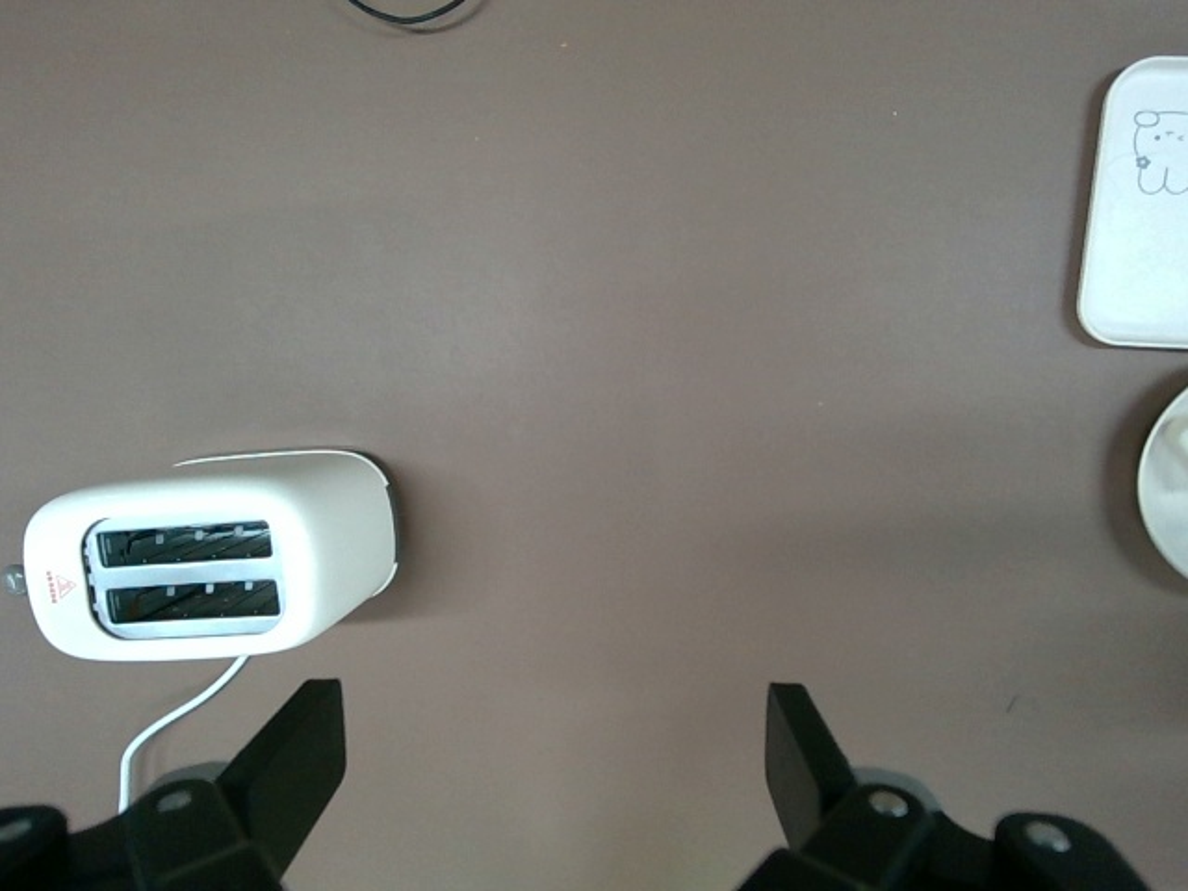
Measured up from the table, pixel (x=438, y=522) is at zero centimetres.
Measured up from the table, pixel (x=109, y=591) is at fourteen centimetres.
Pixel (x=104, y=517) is fifteen centimetres above the table.
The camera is sixty-two centimetres above the table.
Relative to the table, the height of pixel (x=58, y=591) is fifteen centimetres.
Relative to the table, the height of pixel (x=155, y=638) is fourteen centimetres.
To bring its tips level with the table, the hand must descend forty-seven centimetres.
